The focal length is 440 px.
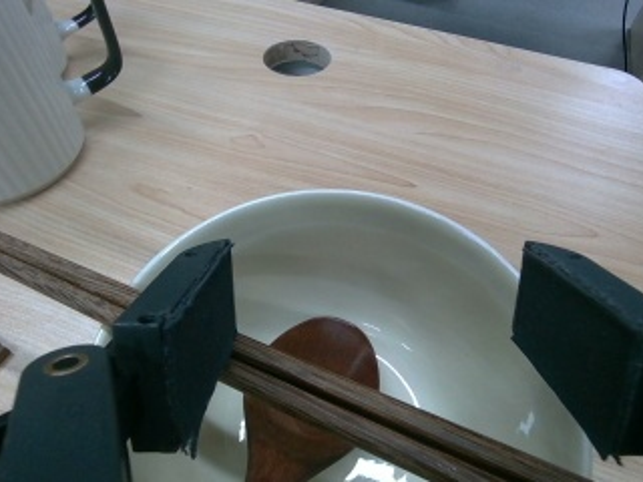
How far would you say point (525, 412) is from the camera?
0.10 metres

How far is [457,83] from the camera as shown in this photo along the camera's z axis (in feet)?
0.99

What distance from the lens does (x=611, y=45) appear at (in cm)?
150.4

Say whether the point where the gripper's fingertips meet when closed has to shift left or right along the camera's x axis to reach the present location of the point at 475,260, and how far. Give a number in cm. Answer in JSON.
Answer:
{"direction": "right", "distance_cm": 3.4}

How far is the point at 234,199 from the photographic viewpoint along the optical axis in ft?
0.77

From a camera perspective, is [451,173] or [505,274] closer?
[505,274]

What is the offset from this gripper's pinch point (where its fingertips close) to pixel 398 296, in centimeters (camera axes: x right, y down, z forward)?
(1.5, 1.1, 4.5)

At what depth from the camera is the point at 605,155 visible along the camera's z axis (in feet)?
0.85

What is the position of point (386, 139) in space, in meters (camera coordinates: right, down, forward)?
(0.040, -0.062, 0.265)

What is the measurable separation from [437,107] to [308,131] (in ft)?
0.29

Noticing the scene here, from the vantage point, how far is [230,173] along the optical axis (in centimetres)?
24.5

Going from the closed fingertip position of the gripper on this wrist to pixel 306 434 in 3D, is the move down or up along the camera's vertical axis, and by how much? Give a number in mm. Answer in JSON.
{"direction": "down", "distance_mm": 43}

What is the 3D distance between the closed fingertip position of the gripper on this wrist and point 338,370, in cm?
5.3

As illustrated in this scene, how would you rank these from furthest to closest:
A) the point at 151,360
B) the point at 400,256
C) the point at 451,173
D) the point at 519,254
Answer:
the point at 451,173 → the point at 519,254 → the point at 400,256 → the point at 151,360

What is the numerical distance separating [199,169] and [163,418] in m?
0.20

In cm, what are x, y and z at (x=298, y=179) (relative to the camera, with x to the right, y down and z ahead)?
(-1.3, -3.4, 24.3)

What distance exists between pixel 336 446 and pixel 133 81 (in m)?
0.28

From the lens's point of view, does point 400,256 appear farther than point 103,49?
No

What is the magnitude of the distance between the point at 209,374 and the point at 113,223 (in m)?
0.17

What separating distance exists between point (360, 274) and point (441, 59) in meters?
0.23

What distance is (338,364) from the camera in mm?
152

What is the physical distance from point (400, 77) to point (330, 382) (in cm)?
27.2

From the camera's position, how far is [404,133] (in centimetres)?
26.9

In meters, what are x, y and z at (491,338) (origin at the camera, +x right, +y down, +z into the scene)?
(0.053, 0.030, 0.133)

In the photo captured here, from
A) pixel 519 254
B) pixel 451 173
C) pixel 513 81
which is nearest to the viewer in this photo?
pixel 519 254

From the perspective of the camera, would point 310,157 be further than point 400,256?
Yes

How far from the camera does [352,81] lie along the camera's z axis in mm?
304
